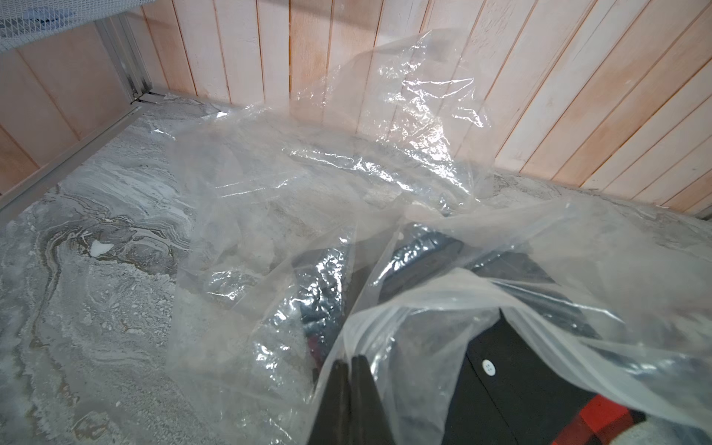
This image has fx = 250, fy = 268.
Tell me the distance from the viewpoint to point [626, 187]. Point [626, 187] sits about 0.499m away.
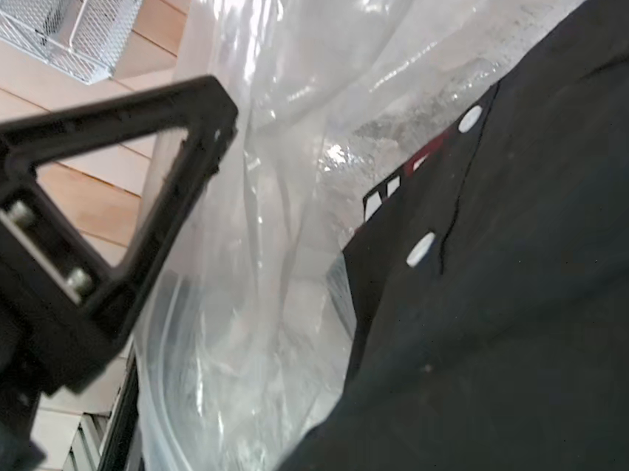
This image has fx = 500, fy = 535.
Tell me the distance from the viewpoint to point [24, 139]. Point [24, 139] sits about 0.124m away.
